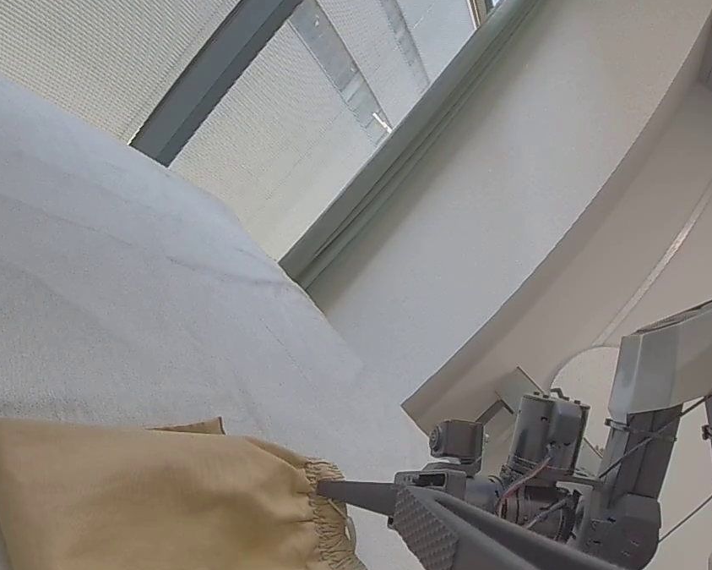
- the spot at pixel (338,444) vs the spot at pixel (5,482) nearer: spot at pixel (5,482)
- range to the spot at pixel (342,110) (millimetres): 1922
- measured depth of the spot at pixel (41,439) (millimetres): 174
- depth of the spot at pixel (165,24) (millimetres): 1140
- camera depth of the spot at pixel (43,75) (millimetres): 941
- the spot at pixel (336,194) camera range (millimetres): 2068
